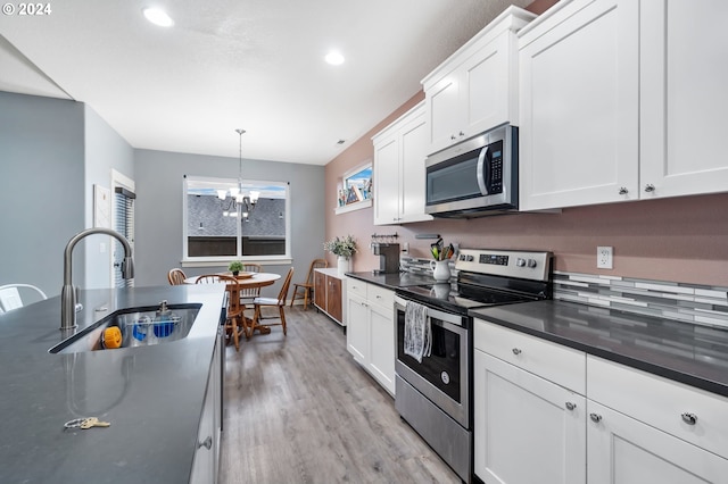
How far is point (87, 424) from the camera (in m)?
0.610
